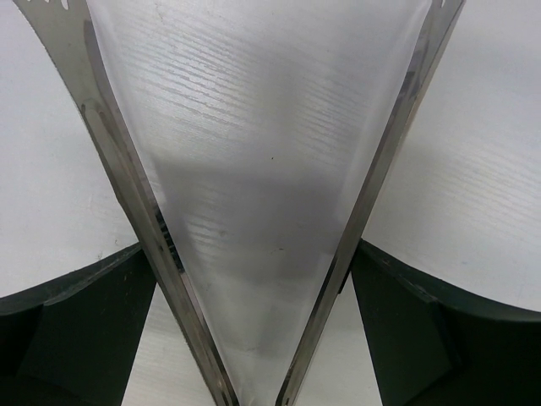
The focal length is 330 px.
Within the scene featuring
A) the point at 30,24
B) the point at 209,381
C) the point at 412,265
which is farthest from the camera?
the point at 209,381

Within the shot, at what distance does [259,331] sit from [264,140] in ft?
0.310

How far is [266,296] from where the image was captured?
0.524ft

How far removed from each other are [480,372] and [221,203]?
0.108 metres

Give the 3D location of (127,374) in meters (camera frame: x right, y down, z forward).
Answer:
(-0.051, 0.060, 0.119)

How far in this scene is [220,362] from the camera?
172 millimetres

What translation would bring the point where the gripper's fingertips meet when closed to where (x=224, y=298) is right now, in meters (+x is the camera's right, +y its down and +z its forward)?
(-0.015, 0.027, 0.011)

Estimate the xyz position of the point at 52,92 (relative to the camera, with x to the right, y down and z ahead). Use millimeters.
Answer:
(-86, -46, 131)

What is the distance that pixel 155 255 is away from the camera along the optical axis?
15.1 cm

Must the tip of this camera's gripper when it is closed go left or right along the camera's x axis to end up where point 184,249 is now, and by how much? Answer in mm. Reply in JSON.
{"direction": "left", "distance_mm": 32}

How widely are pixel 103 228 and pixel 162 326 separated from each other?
0.186 feet

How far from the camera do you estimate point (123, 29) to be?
0.405 ft

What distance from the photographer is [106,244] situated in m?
0.151

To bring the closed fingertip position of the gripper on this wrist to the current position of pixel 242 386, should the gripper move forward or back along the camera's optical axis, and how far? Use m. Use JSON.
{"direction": "forward", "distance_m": 0.028}

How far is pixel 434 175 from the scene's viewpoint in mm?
141

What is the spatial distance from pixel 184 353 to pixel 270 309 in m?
0.052

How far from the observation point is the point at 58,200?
0.145 m

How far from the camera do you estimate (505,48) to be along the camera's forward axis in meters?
0.125

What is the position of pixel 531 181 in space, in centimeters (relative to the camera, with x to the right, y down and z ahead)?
(11.5, -1.2, 14.1)

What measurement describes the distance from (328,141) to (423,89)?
0.138 ft

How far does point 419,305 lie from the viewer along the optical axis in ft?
0.272

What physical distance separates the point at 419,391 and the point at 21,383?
93 millimetres

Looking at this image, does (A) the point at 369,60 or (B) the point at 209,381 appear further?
(B) the point at 209,381

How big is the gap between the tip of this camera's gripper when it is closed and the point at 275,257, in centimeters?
1.2

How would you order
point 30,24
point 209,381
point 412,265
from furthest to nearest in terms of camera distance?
point 209,381
point 412,265
point 30,24

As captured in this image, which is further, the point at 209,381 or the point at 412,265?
the point at 209,381

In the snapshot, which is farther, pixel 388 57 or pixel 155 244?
pixel 155 244
